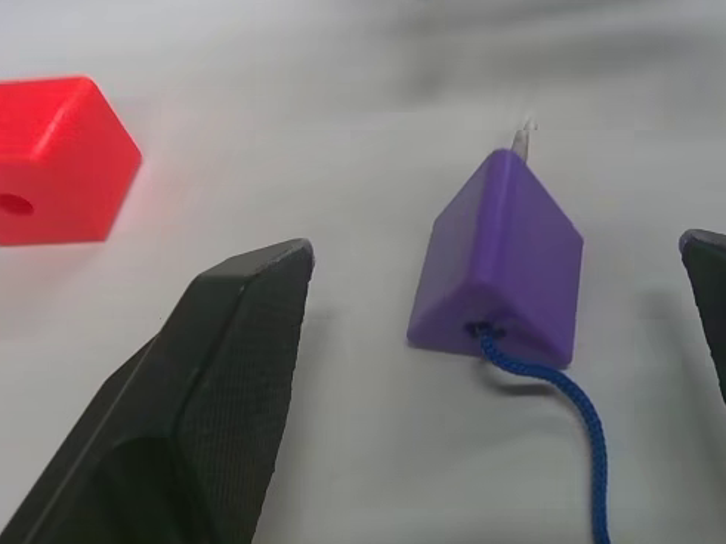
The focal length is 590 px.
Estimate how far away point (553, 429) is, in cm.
10.0
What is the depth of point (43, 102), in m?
0.130
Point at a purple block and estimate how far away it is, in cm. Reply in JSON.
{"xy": [506, 252], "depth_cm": 9.4}
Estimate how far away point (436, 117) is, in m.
0.155
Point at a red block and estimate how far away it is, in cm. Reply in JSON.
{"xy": [55, 160], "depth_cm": 12.4}
